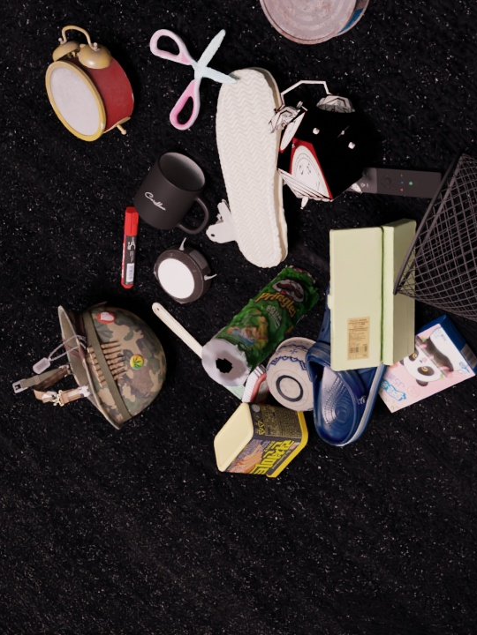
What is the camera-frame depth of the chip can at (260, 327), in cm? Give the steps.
Opposite edges: (307, 272), (211, 378)
Actual size across the line of sight ~ 19.7 cm
Size in the image = sqrt((307 - 211)**2 + (378 - 272)**2) = 143 px
Focal length ~ 810 px
Distance = focal length * actual size / size in the image = 810 * 19.7 / 143 = 111.6 cm
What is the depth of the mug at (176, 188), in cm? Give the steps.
Opposite edges: (169, 152), (169, 230)
Actual size across the line of sight ~ 11.4 cm
Size in the image = 230 - 152 = 78 px
Distance = focal length * actual size / size in the image = 810 * 11.4 / 78 = 118.4 cm
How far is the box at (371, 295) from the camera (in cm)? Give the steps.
Opposite edges: (372, 227), (370, 367)
Actual size across the line of sight ~ 18.0 cm
Size in the image = sqrt((372 - 370)**2 + (367 - 227)**2) = 140 px
Distance = focal length * actual size / size in the image = 810 * 18.0 / 140 = 104.1 cm
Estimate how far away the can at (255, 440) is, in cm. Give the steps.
Opposite edges: (213, 440), (307, 440)
Actual size across the line of sight ~ 15.1 cm
Size in the image = 307 - 213 = 94 px
Distance = focal length * actual size / size in the image = 810 * 15.1 / 94 = 130.1 cm
